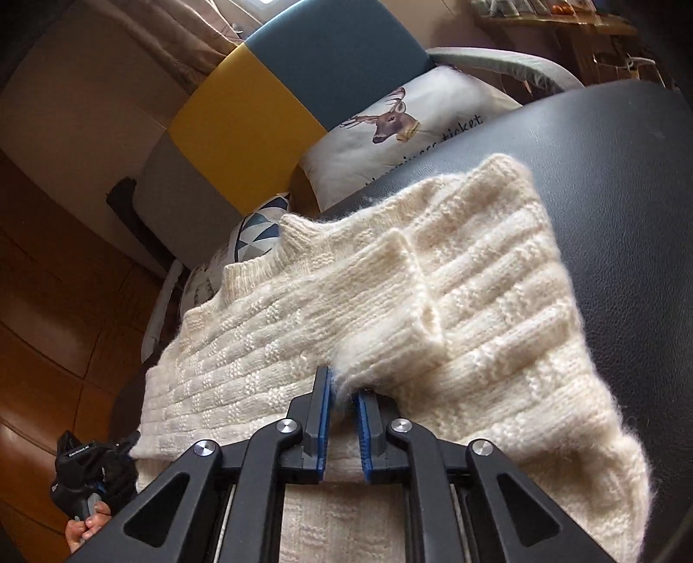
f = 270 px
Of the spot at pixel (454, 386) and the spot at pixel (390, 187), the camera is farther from the spot at pixel (390, 187).
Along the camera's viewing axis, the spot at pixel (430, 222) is 0.13 m out.
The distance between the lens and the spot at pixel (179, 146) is 0.63 m.
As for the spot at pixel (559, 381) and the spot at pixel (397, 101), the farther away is the spot at pixel (397, 101).
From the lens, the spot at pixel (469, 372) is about 0.09 m away.
